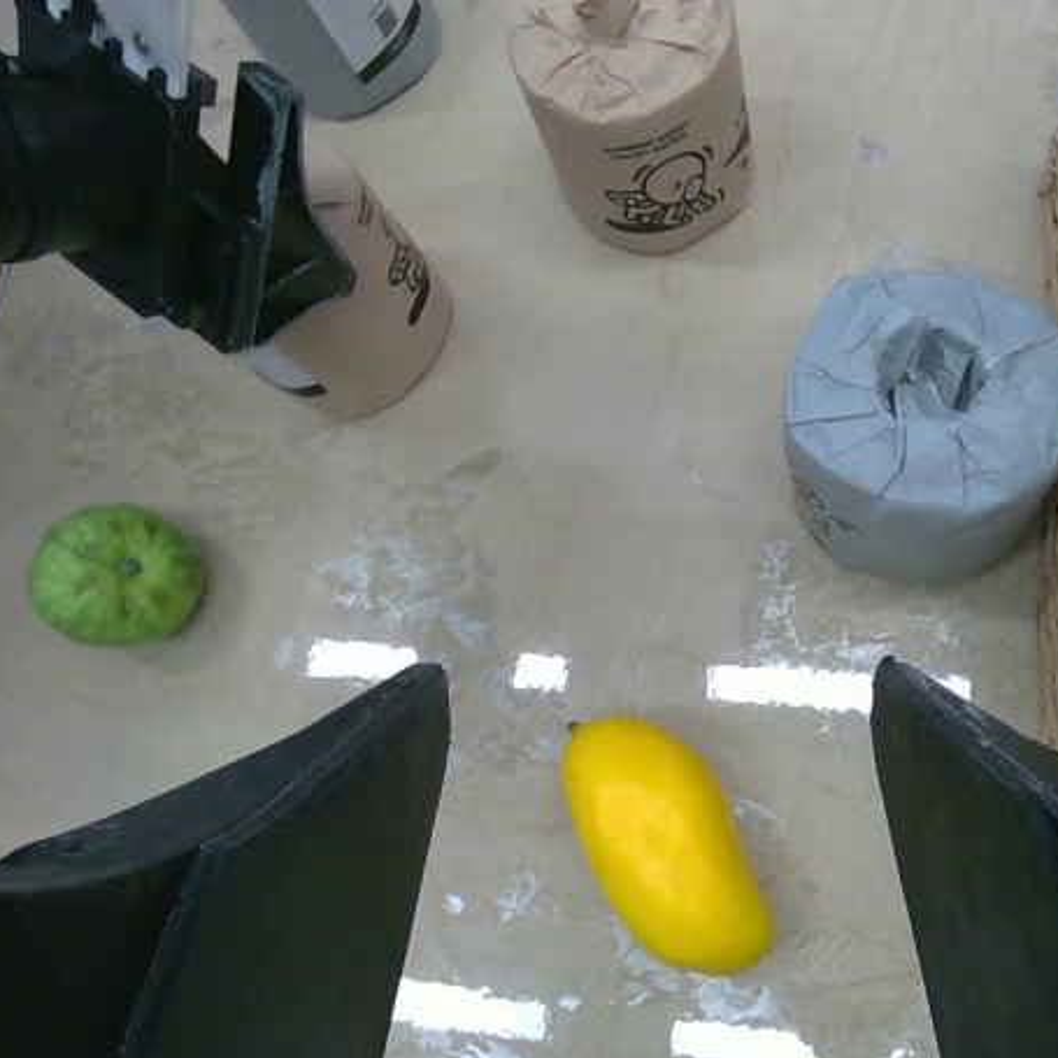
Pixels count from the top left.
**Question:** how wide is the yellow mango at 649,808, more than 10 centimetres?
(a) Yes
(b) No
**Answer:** b

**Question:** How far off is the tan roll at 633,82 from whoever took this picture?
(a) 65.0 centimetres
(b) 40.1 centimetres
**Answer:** b

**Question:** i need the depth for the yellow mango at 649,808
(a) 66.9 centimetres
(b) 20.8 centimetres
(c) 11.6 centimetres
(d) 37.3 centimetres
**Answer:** d

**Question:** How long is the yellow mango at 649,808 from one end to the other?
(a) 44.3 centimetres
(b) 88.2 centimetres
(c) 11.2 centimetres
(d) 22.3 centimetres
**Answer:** c

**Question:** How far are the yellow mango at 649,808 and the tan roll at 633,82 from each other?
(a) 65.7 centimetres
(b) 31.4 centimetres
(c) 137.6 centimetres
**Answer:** b

